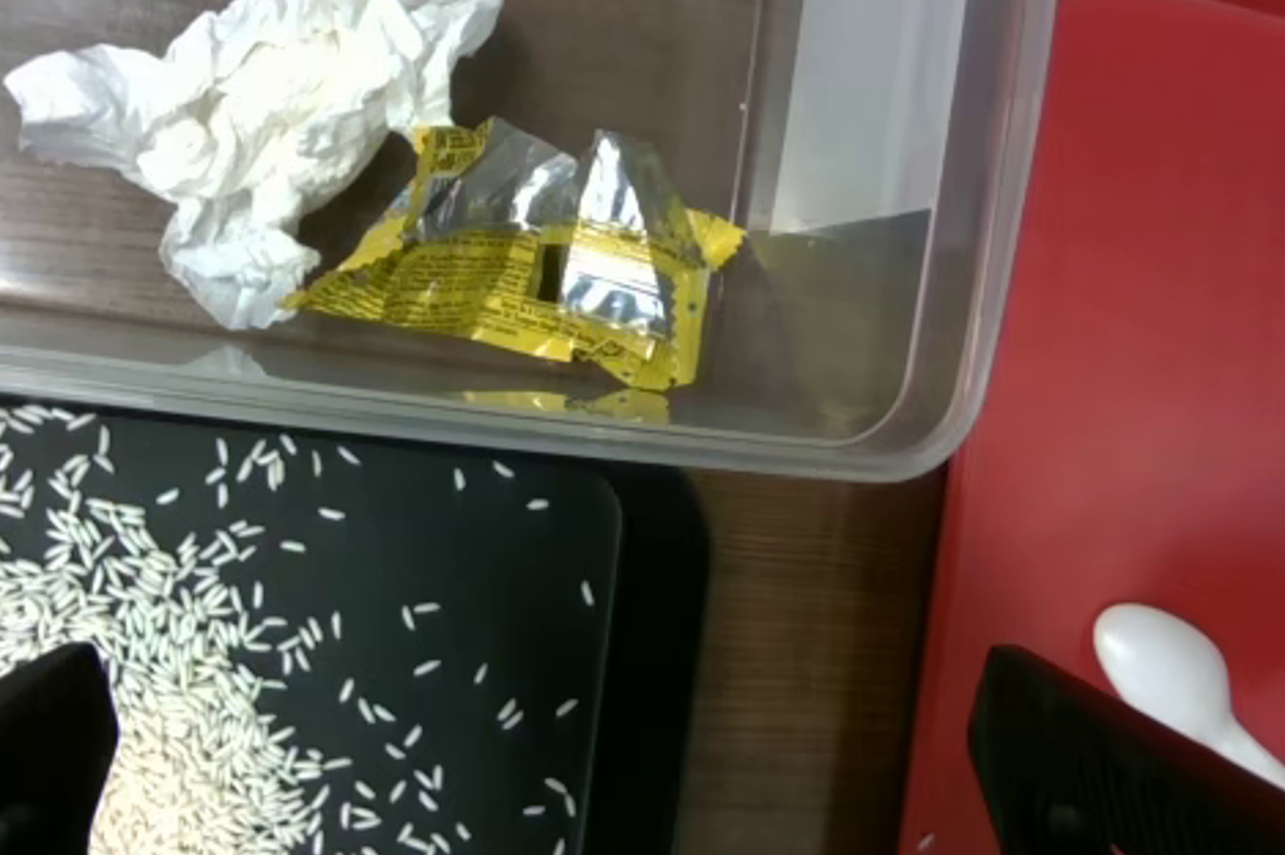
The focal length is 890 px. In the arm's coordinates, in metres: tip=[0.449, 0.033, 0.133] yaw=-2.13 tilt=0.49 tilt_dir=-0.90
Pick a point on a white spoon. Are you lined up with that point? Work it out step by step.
White spoon: pixel (1160, 659)
Where the gripper would land: (451, 508)
Error right in the image ≈ 0.217 m
Error up in the image ≈ -0.051 m
Image right, in the arm's axes = (cos(yaw), sin(yaw)) = (cos(-2.13), sin(-2.13)) = (-0.531, -0.848)
Image up, in the arm's axes = (-sin(yaw), cos(yaw)) = (0.848, -0.531)
Move = error right * image right + error up * image up = 0.217 * (-0.531, -0.848) + (-0.051) * (0.848, -0.531) = (-0.158, -0.157) m
Target = tip + move = (0.449, 0.033) + (-0.158, -0.157) = (0.291, -0.124) m
Length of the move = sqrt((-0.158)^2 + (-0.157)^2) = 0.223 m
Lined up (within 0.02 m)? 0.223 >= 0.02, so no
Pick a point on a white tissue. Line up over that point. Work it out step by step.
White tissue: pixel (239, 124)
Where the gripper would land: (451, 508)
Error right in the image ≈ -0.048 m
Error up in the image ≈ 0.089 m
Image right, in the arm's axes = (cos(yaw), sin(yaw)) = (cos(-2.13), sin(-2.13)) = (-0.531, -0.848)
Image up, in the arm's axes = (-sin(yaw), cos(yaw)) = (0.848, -0.531)
Move = error right * image right + error up * image up = -0.048 * (-0.531, -0.848) + 0.089 * (0.848, -0.531) = (0.101, -0.007) m
Target = tip + move = (0.449, 0.033) + (0.101, -0.007) = (0.550, 0.026) m
Length of the move = sqrt(0.101^2 + (-0.007)^2) = 0.101 m
Lined up before the move (within 0.02 m)? 0.101 >= 0.02, so no
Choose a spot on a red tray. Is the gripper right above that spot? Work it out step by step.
Red tray: pixel (1190, 469)
Where the gripper would land: (451, 508)
Error right in the image ≈ 0.234 m
Error up in the image ≈ 0.006 m
Image right, in the arm's axes = (cos(yaw), sin(yaw)) = (cos(-2.13), sin(-2.13)) = (-0.531, -0.848)
Image up, in the arm's axes = (-sin(yaw), cos(yaw)) = (0.848, -0.531)
Move = error right * image right + error up * image up = 0.234 * (-0.531, -0.848) + 0.006 * (0.848, -0.531) = (-0.119, -0.202) m
Target = tip + move = (0.449, 0.033) + (-0.119, -0.202) = (0.330, -0.169) m
Length of the move = sqrt((-0.119)^2 + (-0.202)^2) = 0.234 m
Lined up (within 0.02 m)? 0.234 >= 0.02, so no
